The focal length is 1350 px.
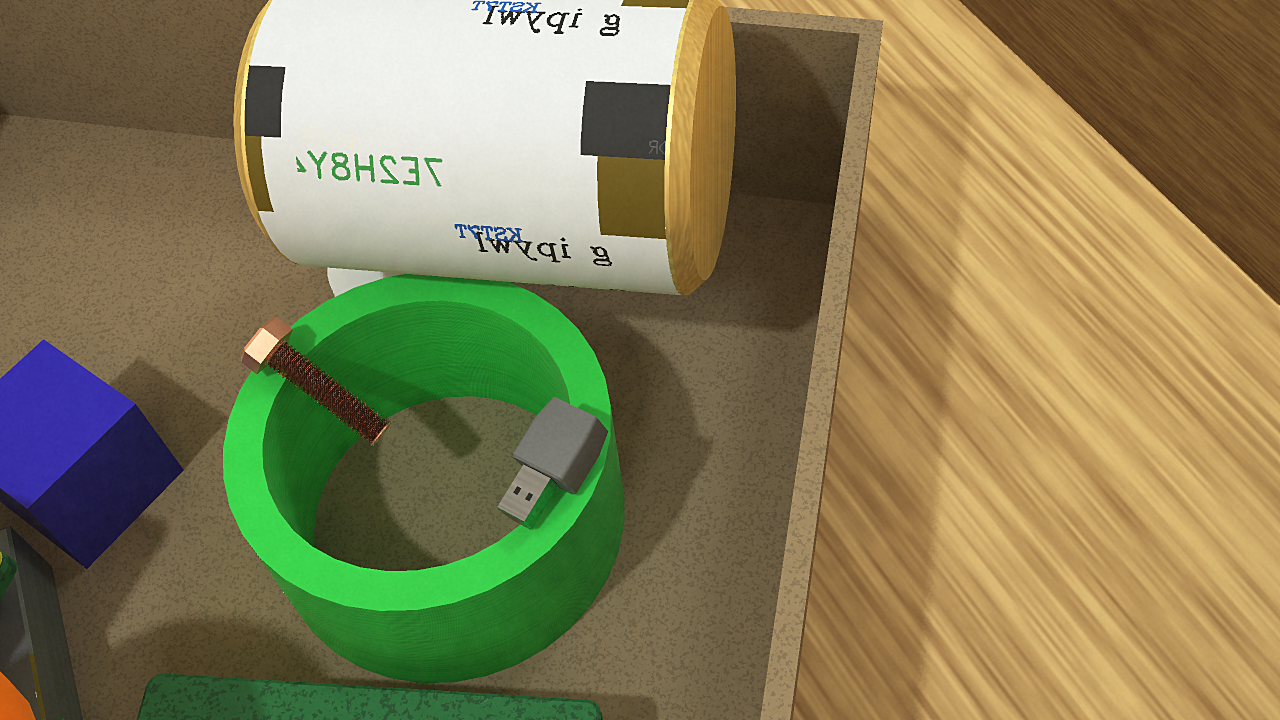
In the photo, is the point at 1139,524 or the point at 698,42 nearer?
the point at 698,42

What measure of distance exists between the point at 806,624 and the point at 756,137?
14.5 cm

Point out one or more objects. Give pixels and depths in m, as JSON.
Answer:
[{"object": "plug", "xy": [552, 459], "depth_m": 0.308}, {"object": "cube", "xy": [76, 454], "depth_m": 0.344}]

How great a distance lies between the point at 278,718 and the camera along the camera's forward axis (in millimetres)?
311

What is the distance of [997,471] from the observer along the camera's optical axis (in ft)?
1.213

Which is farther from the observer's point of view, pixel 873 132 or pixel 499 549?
pixel 873 132

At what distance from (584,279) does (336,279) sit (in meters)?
0.105

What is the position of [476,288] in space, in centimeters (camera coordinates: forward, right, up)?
(35.1, -4.3, 1.9)

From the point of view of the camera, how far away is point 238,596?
14.17 inches

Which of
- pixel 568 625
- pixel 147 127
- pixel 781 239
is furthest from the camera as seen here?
pixel 147 127

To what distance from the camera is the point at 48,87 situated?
446 millimetres

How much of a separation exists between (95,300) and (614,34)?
208 mm

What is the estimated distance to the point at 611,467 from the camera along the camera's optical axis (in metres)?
0.332

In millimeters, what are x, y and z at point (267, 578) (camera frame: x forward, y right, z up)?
(362, -100, -59)

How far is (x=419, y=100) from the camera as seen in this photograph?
11.97 inches

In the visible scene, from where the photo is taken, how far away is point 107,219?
1.425 feet

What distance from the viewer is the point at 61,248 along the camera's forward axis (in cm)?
42.9

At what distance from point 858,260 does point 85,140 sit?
26.1 cm
